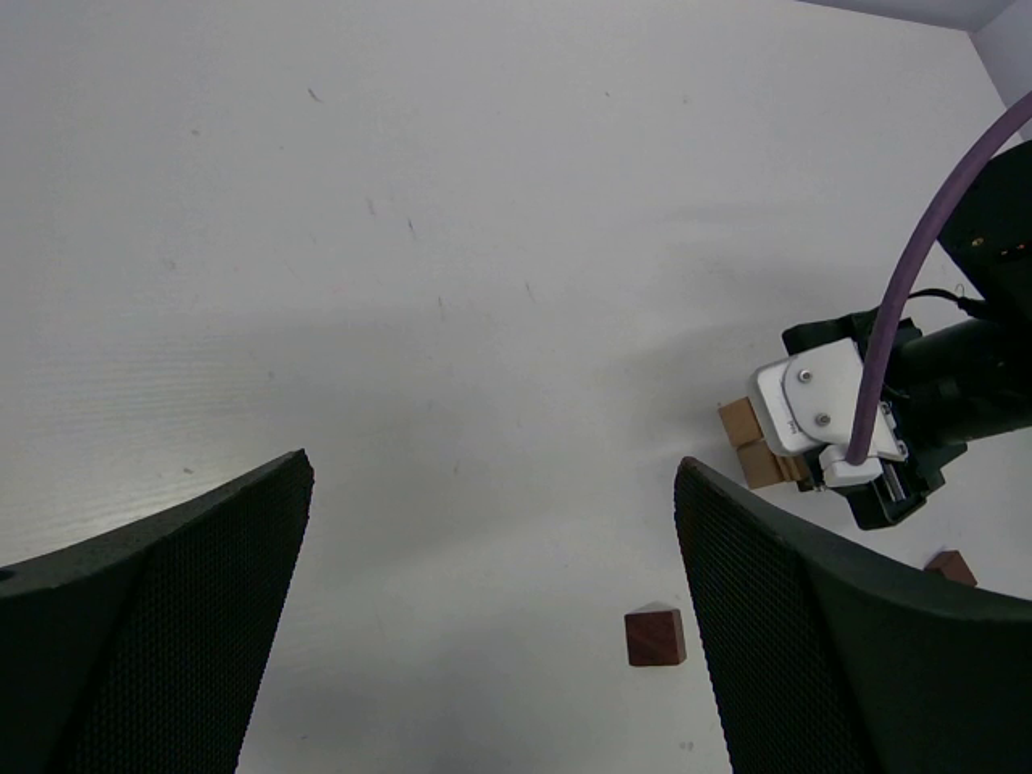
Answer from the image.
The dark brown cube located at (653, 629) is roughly 1.3 inches across.
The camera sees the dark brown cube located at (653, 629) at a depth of 14.9 inches.
